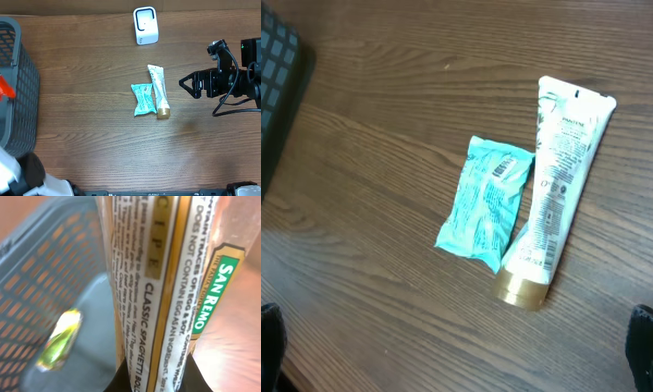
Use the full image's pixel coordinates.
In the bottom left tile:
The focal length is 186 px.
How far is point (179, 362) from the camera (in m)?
0.067
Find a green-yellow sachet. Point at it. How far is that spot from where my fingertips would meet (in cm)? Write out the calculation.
Where the fingertips would meet: at (151, 357), depth: about 9.5 cm
Green-yellow sachet: at (58, 340), depth: about 40.8 cm
Ahead = object depth - fingertip depth = 40.8 - 9.5 = 31.3 cm
Right of the fingertips: about -20.8 cm
Down from the fingertips: about 7.4 cm
Total distance = sqrt(ahead^2 + right^2 + down^2) = sqrt(31.3^2 + (-20.8)^2 + 7.4^2) = 38.3 cm
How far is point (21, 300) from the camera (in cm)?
31.6
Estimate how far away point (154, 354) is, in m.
0.066
